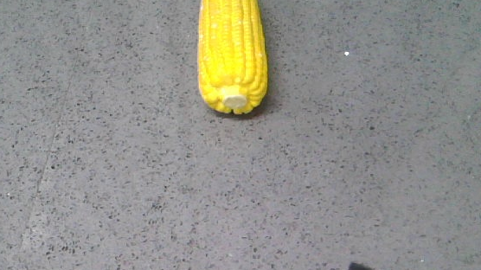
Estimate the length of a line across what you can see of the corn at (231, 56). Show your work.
Real size ≈ 4.9 cm
Edges: (198, 56), (266, 56)
Size in pixels = 266 − 198 = 68 px
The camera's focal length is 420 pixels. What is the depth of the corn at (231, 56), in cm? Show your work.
Depth = focal length × real size ÷ size in pixels = 420 × 4.9 ÷ 68 = 30.3 cm
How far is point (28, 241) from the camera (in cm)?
27.6
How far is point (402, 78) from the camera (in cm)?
34.3
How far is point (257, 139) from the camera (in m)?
0.315
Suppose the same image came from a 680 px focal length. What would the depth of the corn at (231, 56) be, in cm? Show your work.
Depth = focal length × real size ÷ size in pixels = 680 × 4.9 ÷ 68 = 49.0 cm
